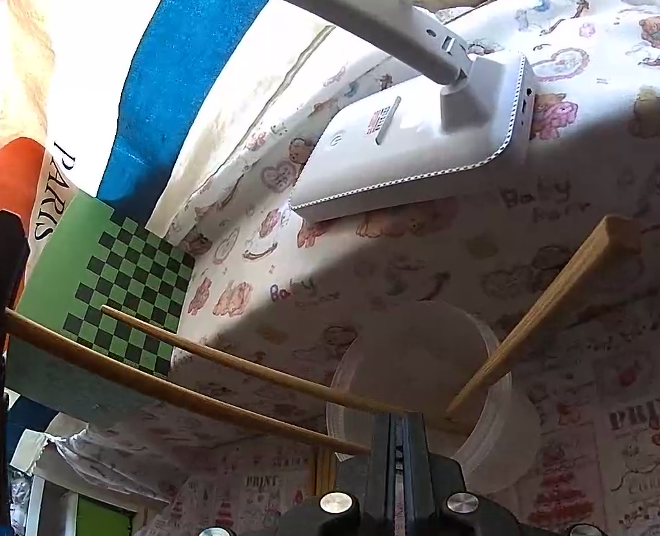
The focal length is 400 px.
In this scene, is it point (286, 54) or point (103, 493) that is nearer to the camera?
point (286, 54)

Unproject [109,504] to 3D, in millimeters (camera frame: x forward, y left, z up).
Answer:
(1157, 909, -852)

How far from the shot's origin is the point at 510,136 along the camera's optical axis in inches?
4.94

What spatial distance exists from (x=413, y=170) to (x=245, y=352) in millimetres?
170

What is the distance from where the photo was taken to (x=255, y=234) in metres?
0.283

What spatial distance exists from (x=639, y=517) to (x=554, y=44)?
0.263m

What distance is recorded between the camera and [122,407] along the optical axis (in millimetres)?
301

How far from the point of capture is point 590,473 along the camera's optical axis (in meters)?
0.167

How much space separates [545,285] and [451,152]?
0.109 meters

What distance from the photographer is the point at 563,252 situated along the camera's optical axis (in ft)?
0.583

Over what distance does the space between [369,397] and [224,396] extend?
16.1 centimetres

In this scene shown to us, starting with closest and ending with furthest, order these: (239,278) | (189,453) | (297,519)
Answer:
(297,519), (239,278), (189,453)

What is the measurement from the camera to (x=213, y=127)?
266 mm

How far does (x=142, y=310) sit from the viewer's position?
0.955 feet

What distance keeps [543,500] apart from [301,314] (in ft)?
0.602

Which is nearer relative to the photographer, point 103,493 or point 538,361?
point 538,361

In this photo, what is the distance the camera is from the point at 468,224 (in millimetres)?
168

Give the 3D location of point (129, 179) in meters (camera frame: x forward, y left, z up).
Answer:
(0.320, 0.184, 0.084)

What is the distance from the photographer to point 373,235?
183mm

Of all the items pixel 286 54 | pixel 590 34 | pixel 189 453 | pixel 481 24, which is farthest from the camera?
pixel 189 453

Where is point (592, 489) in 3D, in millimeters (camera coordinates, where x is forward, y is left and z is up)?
(160, -145, -123)

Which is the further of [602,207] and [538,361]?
[538,361]

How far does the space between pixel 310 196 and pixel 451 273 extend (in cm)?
8.2
